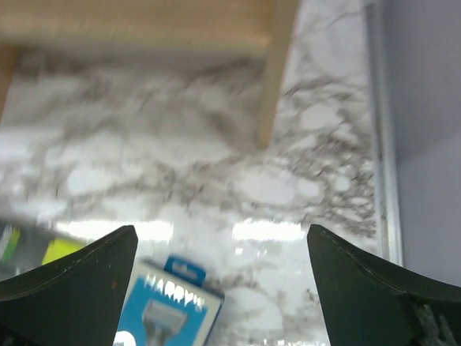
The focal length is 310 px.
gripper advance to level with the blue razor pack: 3.7 cm.
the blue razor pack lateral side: Left.
